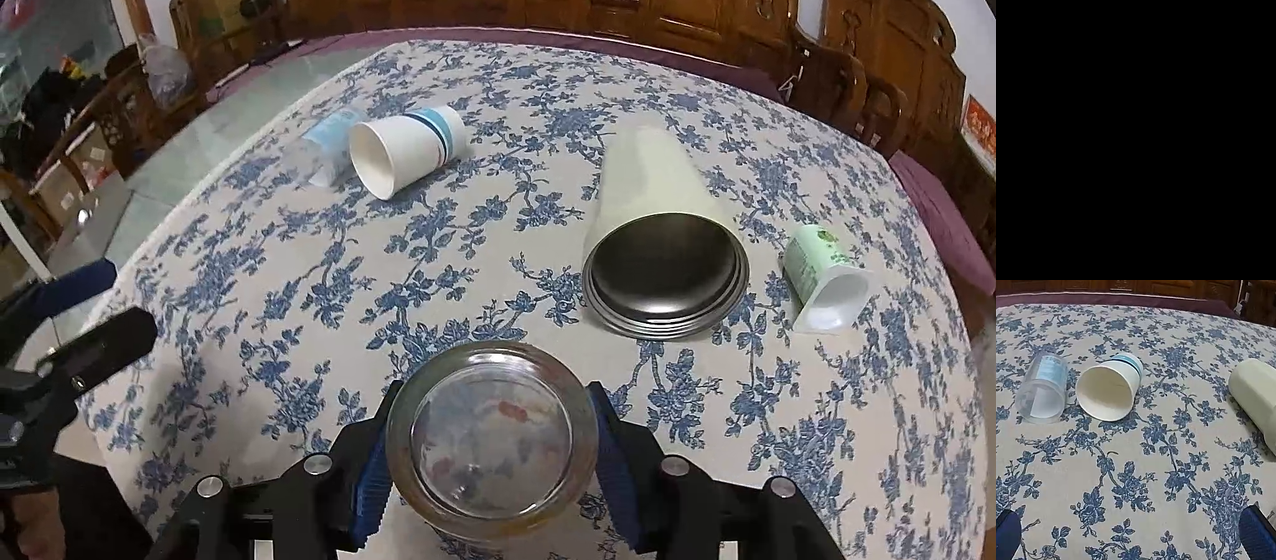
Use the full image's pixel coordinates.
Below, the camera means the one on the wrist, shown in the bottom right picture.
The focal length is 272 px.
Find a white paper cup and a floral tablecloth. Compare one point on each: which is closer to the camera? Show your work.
White paper cup: pixel (1107, 391), depth ≈ 31.1 cm
Floral tablecloth: pixel (1114, 487), depth ≈ 26.0 cm
Comparison: 26.0 < 31.1
Closer: floral tablecloth
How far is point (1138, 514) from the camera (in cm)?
23.9
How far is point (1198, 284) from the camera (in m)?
1.194
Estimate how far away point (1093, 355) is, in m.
0.450
